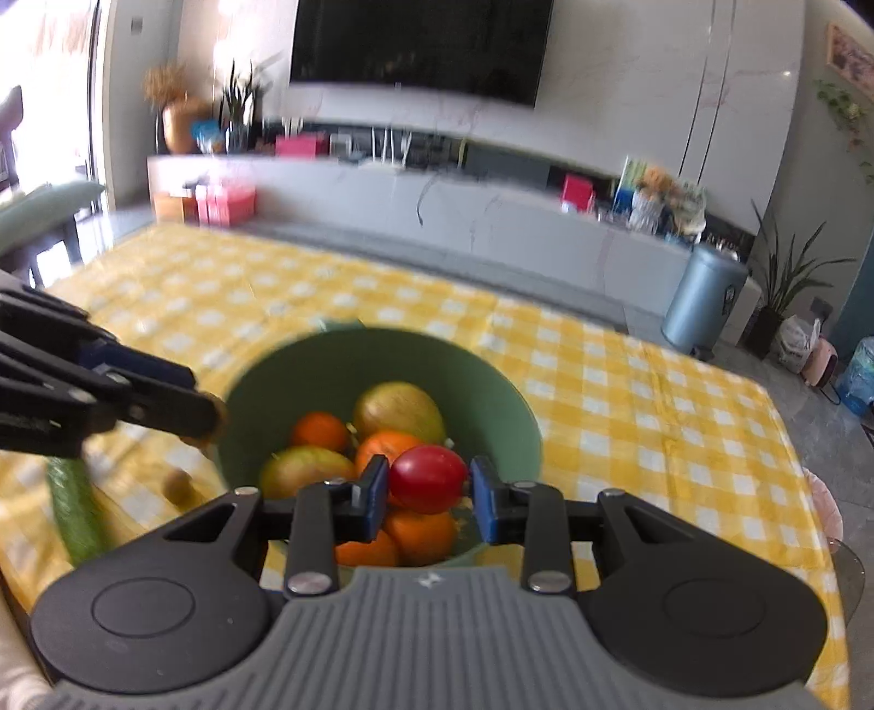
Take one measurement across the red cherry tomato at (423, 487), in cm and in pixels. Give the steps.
Real size: about 2.5 cm
Edge pixels: (417, 512), (435, 445)
Size in pixels = sqrt((435 - 417)^2 + (512 - 445)^2) = 69 px
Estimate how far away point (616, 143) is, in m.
1.465
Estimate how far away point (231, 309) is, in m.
0.450
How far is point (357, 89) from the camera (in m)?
1.652
